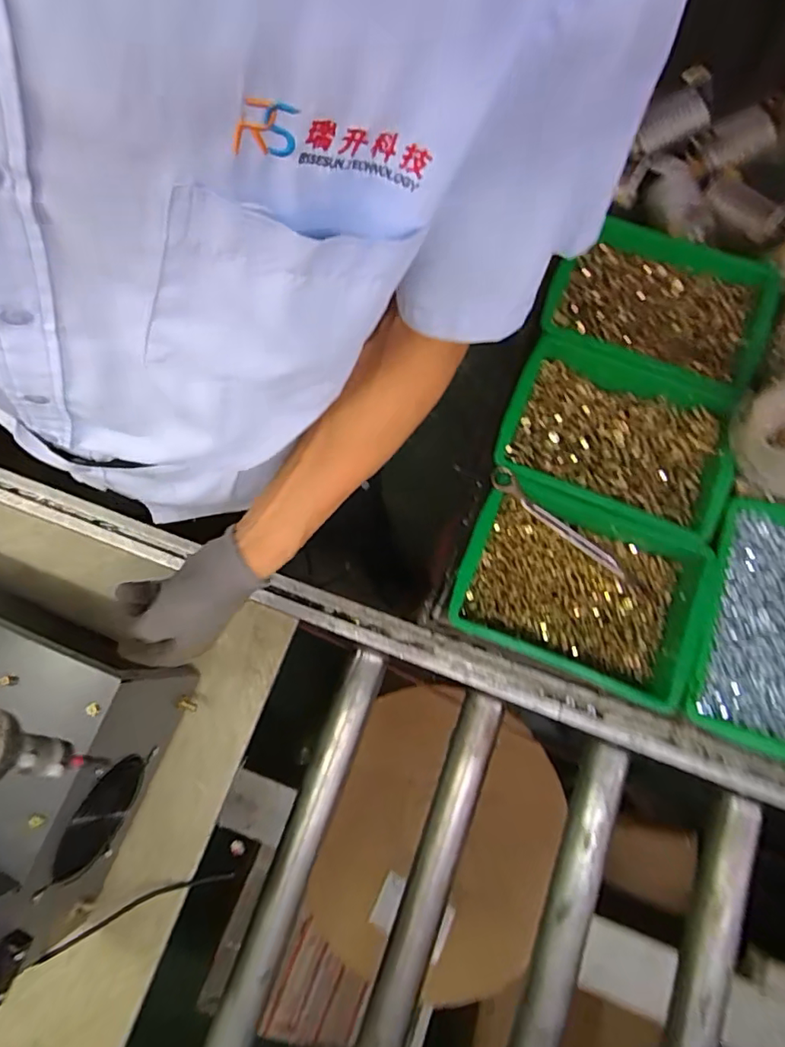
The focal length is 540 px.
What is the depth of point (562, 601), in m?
0.553
